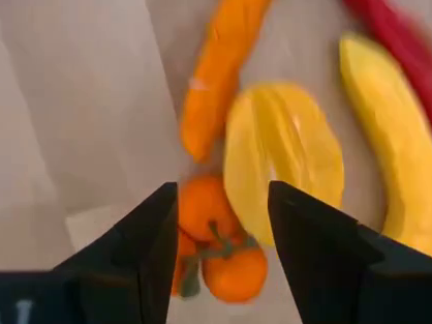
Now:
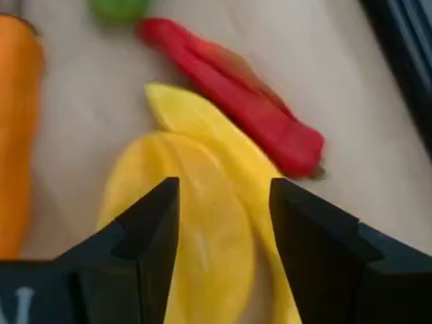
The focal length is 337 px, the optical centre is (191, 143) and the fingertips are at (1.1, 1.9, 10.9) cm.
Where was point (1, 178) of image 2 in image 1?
[226, 80]
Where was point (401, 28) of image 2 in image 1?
out of view
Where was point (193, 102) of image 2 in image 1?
[378, 59]
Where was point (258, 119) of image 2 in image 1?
[431, 87]
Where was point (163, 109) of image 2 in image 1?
[350, 58]
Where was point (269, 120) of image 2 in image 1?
out of view
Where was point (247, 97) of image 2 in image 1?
[426, 66]
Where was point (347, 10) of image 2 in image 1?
out of view
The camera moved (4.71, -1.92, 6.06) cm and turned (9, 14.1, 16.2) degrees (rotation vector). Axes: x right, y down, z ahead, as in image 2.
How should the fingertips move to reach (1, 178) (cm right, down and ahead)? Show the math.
Match in image 1: (226, 80)
Lens distortion: small
Corrected for the turn = (226, 80) rotated by (-9, -14.1, -16.2) degrees = (132, 137)
Parallax in x = 132 - 1 = 131 px
Pixels from centre = 132 - 191 = -59 px
Depth = (focal length * move right - pixels from centre * move ahead) / parallax = (337 * 4.71 - (-59) * 6.06) / 131 = (1587.27 - (-357.54)) / 131 = 1944.81 / 131 = 14.8 cm
Right of the camera = (x - centre x) * depth / focal length = (1 - 191) * 14.8 / 337 = -8.3 cm
Down from the camera = (y - centre y) * depth / focal length = (178 - 143) * 14.8 / 337 = 1.5 cm
From the fingertips = (right, down, depth) - fingertips = (-8.3, 1.5, 14.8) - (1.1, 1.9, 10.9) = (-9.4, -0.4, 3.9) cm
Between the fingers? no
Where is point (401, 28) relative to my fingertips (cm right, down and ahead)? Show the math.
Match in image 1: out of view, so can't triangulate
Depth by eye ~ 24.8 cm
Right of the camera ~ 15.7 cm
Down from the camera ~ -8.6 cm
From the fingertips = (right, down, depth) - fingertips = (15.7, -8.6, 24.8) - (1.1, 1.9, 10.9) = (14.6, -10.5, 13.9) cm
Between the fingers? no
